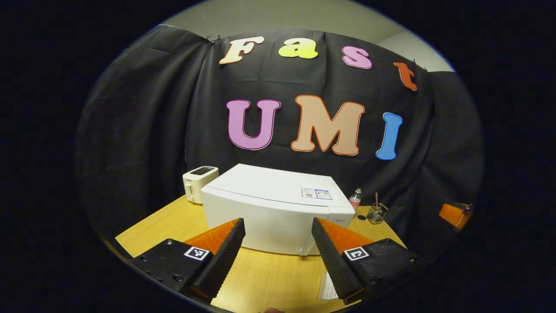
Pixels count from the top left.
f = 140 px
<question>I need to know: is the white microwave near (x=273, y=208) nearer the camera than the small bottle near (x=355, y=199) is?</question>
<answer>yes</answer>
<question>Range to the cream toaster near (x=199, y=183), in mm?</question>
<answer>The camera is 552 mm from the cream toaster near (x=199, y=183).</answer>
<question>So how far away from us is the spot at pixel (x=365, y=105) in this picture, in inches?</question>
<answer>Depth: 21.6 in.</answer>
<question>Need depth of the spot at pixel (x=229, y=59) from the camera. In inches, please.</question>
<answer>24.4 in.</answer>
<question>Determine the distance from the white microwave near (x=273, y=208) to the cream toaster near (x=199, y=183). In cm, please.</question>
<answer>43.9 cm</answer>
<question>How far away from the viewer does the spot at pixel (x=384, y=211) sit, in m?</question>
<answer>The spot at pixel (x=384, y=211) sits about 0.469 m away.</answer>
